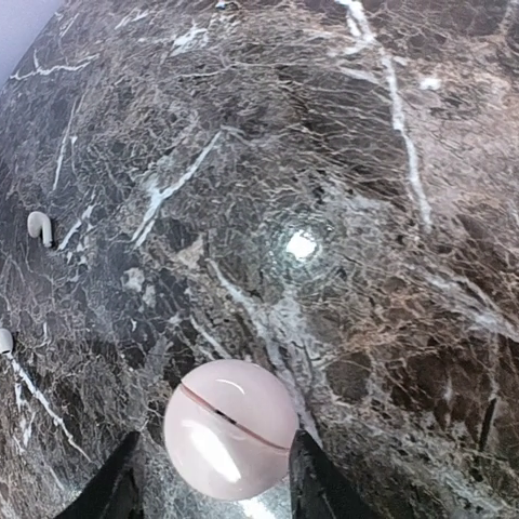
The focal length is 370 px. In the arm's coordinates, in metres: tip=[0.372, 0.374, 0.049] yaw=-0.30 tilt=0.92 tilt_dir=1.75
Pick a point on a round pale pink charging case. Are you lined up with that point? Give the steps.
Round pale pink charging case: at (231, 429)
Going straight down, the gripper lands at: (242, 441)
Gap right in the image ≈ -0.004 m
Gap up in the image ≈ 0.004 m
Image right, in the arm's axes = (cos(yaw), sin(yaw)) = (cos(-0.30), sin(-0.30)) = (0.955, -0.296)
Image up, in the arm's axes = (-sin(yaw), cos(yaw)) = (0.296, 0.955)
Move = gap right × image right + gap up × image up = -0.004 × (0.955, -0.296) + 0.004 × (0.296, 0.955) = (-0.003, 0.005) m
Target = tip + move = (0.372, 0.374) + (-0.003, 0.005) = (0.369, 0.379) m
Length of the move = √((-0.003)² + 0.005²) = 0.006 m
Lined up (within 0.02 m)? 0.006 < 0.02, so yes
